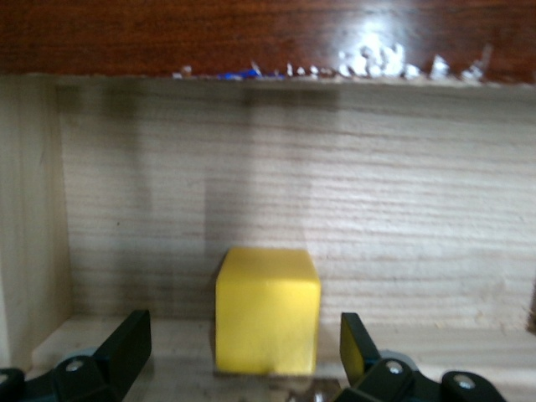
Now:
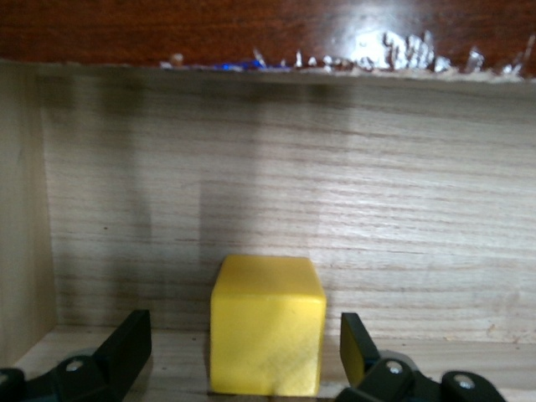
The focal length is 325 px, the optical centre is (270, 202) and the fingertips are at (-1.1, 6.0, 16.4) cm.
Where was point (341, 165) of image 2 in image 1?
[335, 163]
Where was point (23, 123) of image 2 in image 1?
[44, 128]
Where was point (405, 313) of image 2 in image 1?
[398, 301]
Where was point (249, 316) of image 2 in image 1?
[251, 303]
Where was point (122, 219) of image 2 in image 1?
[133, 215]
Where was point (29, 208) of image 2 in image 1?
[50, 206]
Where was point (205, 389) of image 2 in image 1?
[211, 370]
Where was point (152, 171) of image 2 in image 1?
[161, 170]
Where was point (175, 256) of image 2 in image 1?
[182, 249]
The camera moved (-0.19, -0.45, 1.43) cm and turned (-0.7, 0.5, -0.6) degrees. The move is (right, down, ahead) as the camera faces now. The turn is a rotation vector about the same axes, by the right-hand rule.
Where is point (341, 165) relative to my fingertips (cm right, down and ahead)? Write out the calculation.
Match in image 1: (335, 163)
Lens distortion: small
Without the rotation = (335, 163) rotated by (0.7, -0.5, 0.6) degrees = (333, 160)
Shift in x = 333 - 341 = -8 px, too small to triangulate
Depth by eye ≈ 17.2 cm
Right of the camera = (x - centre x) × depth / focal length = (341 - 270) × 17.2 / 325 = 3.8 cm
Down from the camera = (y - centre y) × depth / focal length = (165 - 202) × 17.2 / 325 = -2.0 cm
Offset = (right, down, depth) - fingertips = (3.8, -2.0, 17.2) - (-1.1, 6.0, 16.4) = (4.9, -8.0, 0.8) cm
Is that point where the fingertips would close? no
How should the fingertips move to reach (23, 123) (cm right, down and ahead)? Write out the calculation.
Match in image 1: (44, 128)
Lens distortion: small
Without the rotation = (44, 128) rotated by (0.7, -0.5, 0.6) degrees = (40, 121)
Shift in x = 40 - 23 = 17 px
Pixels from centre = 40 - 270 = -230 px
Depth = (focal length × move right - pixels from centre × move ahead) / shift = (325 × (-0.19) - (-230) × 1.43) / 17 = (-61.75 - (-328.9)) / 17 = 267.15 / 17 = 15.7 cm
Right of the camera ≈ -12.1 cm
Down from the camera ≈ -3.9 cm
Offset = (right, down, depth) - fingertips = (-12.1, -3.9, 15.7) - (-1.1, 6.0, 16.4) = (-11.0, -9.9, -0.7) cm
Is that point where the fingertips would close? no
